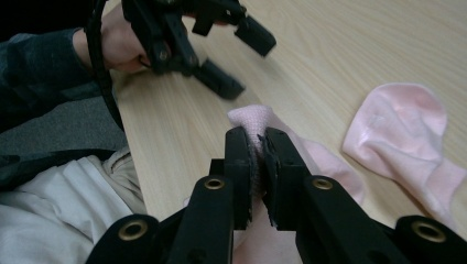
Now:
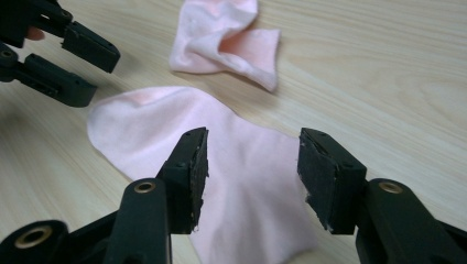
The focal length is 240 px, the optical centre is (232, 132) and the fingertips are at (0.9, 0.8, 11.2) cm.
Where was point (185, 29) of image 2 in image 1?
[366, 117]
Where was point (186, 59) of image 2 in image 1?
[365, 153]
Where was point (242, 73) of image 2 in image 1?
[423, 201]
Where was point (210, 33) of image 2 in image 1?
[403, 147]
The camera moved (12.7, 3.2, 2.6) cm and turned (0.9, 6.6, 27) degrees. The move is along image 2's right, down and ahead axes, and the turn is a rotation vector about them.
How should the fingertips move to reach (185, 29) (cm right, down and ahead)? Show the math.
Same point in image 1: (366, 117)
Lens distortion: small
Corrected for the turn = (366, 117) rotated by (-0.9, -6.6, -27) degrees = (313, 71)
Disparity in x = 313 − 185 = 128 px
Pixels from centre = 313 − 232 = 81 px
Depth = (focal length × move right − pixels from centre × move ahead) / disparity = (240 × 12.7 − 81 × 2.6) / 128 = (3048 − 210.6) / 128 = 2837.4 / 128 = 22.2 cm
Right of the camera ≈ -4.4 cm
Down from the camera ≈ -9.7 cm
Offset = (right, down, depth) − fingertips = (-4.4, -9.7, 22.2) − (0.9, 0.8, 11.2) = (-5.3, -10.5, 11.0) cm
Between the fingers? no
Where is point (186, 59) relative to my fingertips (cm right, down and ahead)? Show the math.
Same point in image 1: (365, 153)
Lens distortion: small
Corrected for the turn = (365, 153) rotated by (-0.9, -6.6, -27) degrees = (328, 102)
Disparity in x = 328 − 186 = 142 px
Pixels from centre = 328 − 232 = 96 px
Depth = (focal length × move right − pixels from centre × move ahead) / disparity = (240 × 12.7 − 96 × 2.6) / 142 = (3048 − 249.6) / 142 = 2798.4 / 142 = 19.7 cm
Right of the camera = (x − centre x) × depth / focal length = (186 − 232) × 19.7 / 240 = -3.8 cm
Down from the camera = (y − centre y) × depth / focal length = (59 − 132) × 19.7 / 240 = -6.0 cm
Offset = (right, down, depth) − fingertips = (-3.8, -6.0, 19.7) − (0.9, 0.8, 11.2) = (-4.7, -6.8, 8.5) cm
Between the fingers? no
